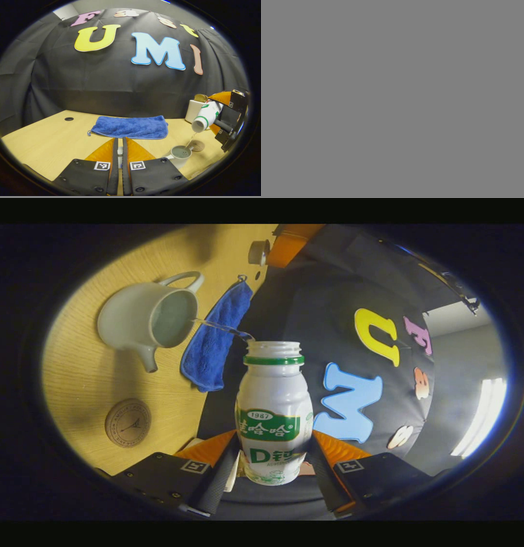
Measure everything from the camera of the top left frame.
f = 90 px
**What's the spatial distance between the folded blue towel at (129, 126) and the white box at (192, 110)? Round it. Say it as you would aloud.**
forty-four centimetres

**What's the spatial distance between the small teapot lid at (120, 153) and the table at (53, 141)? Round it. Say it as you would aloud.**
twenty-nine centimetres

**What's the spatial distance between point (91, 116) and point (185, 71)? Round it. Say it as you would aloud.**
seventy-five centimetres

